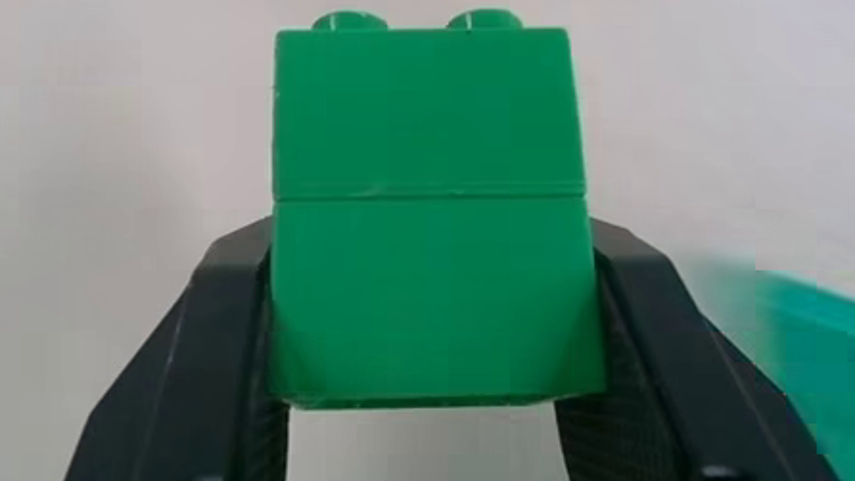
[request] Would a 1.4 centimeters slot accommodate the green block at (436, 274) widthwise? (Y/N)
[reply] N
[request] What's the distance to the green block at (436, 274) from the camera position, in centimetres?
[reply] 7.5
